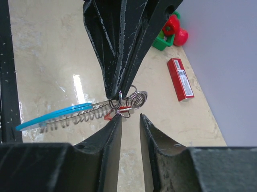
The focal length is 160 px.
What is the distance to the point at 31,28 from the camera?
0.531 m

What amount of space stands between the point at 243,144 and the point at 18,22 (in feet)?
3.017

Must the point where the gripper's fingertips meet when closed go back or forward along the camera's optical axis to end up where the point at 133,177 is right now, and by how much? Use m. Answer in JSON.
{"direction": "forward", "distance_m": 0.323}

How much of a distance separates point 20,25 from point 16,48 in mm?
93

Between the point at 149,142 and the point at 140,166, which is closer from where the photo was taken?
the point at 149,142

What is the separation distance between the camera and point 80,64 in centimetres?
54.8

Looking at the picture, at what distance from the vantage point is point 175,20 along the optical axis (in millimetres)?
659

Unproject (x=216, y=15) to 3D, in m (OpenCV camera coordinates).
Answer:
(0.336, -0.330, 0.620)

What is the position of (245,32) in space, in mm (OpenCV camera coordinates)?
(393, -230, 541)

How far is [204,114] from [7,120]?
2.271 feet

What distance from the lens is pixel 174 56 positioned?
0.743 meters

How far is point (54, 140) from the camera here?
0.432 meters

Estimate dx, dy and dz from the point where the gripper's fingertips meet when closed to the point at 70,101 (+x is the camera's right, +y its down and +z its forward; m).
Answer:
(-0.190, -0.010, 0.339)

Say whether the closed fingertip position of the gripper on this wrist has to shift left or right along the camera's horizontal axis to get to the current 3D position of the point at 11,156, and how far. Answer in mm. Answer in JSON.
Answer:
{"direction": "left", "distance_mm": 23}

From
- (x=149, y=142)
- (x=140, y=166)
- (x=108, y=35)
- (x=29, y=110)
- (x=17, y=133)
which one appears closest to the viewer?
(x=149, y=142)

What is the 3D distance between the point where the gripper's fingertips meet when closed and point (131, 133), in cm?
38.7

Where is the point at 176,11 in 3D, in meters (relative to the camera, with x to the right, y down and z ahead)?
(0.224, -0.436, 0.784)

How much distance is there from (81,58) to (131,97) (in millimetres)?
457

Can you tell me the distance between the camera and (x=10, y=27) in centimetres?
50.6

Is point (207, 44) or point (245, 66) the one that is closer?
point (245, 66)

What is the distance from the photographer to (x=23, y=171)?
0.100ft

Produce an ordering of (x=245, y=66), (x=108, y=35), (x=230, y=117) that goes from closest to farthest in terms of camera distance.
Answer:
1. (x=108, y=35)
2. (x=245, y=66)
3. (x=230, y=117)

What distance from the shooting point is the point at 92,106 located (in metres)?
0.153

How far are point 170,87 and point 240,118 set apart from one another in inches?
11.31

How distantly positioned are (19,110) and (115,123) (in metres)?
0.433

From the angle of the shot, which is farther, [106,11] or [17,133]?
[17,133]

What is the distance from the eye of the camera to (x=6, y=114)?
41.5 cm
